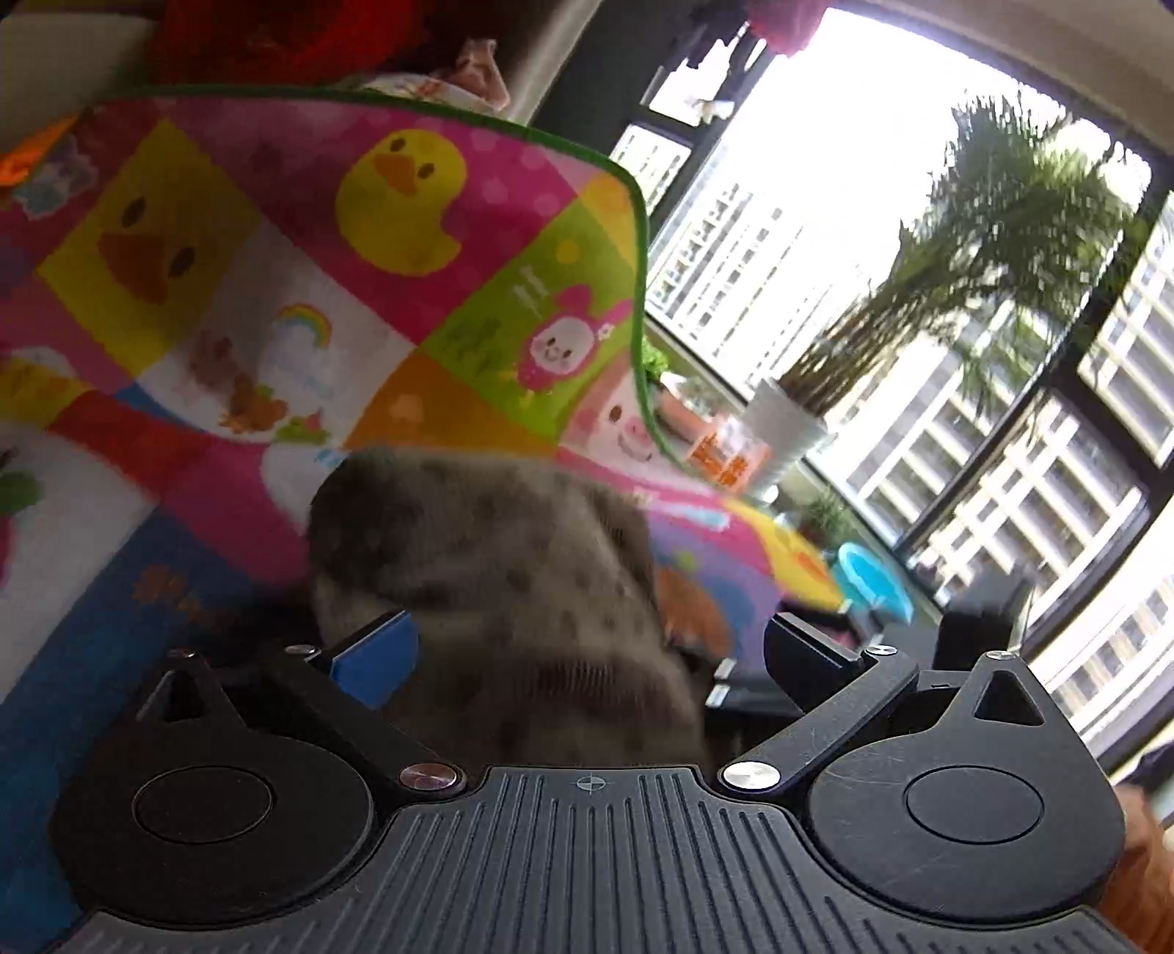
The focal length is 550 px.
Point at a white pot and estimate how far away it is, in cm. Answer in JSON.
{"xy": [772, 415], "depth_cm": 180.7}
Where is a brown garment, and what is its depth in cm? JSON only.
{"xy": [519, 568], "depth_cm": 19.1}
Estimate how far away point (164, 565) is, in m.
0.173
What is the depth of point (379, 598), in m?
0.167
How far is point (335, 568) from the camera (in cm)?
17.3
